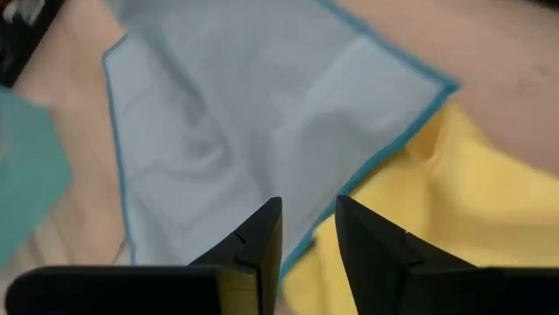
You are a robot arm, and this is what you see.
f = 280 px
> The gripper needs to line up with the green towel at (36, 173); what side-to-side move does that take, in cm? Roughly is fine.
Left 34 cm
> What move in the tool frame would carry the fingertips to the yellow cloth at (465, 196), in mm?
Right 102 mm, then down 26 mm, then forward 57 mm
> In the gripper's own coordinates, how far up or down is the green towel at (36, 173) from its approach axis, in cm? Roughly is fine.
Down 10 cm
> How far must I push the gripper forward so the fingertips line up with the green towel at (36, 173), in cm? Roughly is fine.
25 cm
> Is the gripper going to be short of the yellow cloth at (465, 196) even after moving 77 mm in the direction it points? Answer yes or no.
No
